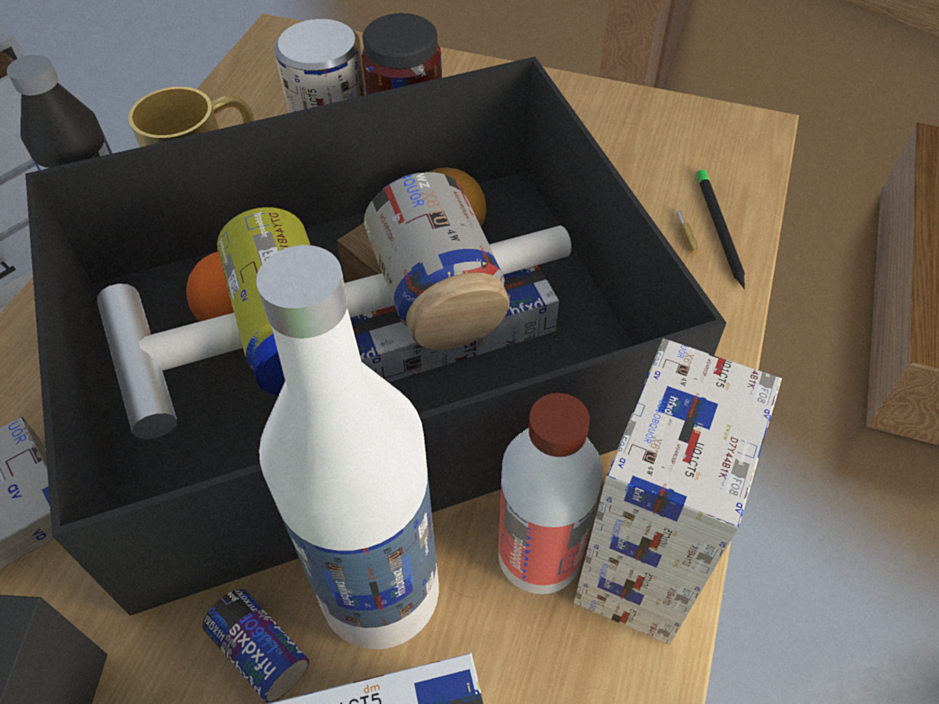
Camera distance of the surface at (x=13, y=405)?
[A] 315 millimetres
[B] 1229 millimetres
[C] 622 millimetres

C

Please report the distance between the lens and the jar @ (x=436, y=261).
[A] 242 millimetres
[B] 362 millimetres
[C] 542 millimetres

C

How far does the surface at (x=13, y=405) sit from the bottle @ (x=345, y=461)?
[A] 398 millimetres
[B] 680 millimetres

A

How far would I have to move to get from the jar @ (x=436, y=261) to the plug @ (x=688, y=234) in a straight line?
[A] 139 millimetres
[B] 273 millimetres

B

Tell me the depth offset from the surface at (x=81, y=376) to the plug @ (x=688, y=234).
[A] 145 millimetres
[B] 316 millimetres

A

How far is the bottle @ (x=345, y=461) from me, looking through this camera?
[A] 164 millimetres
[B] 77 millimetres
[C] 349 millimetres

C

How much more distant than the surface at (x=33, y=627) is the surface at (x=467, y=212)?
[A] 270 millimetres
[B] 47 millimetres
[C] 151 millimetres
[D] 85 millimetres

C

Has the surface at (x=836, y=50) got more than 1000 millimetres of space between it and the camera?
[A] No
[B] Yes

B

